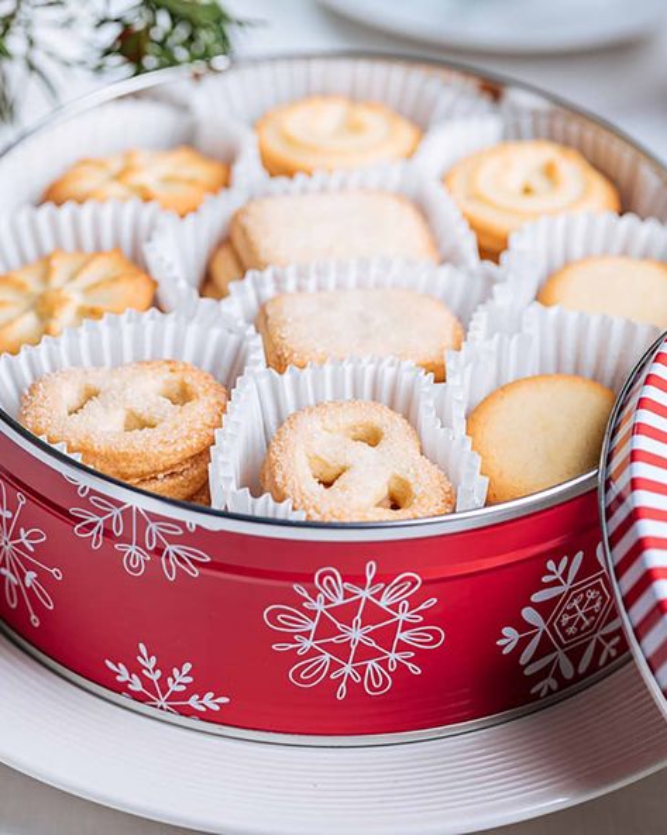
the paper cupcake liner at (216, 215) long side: 8 cm
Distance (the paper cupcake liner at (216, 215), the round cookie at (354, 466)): 11 cm
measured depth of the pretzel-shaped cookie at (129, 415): 39 cm
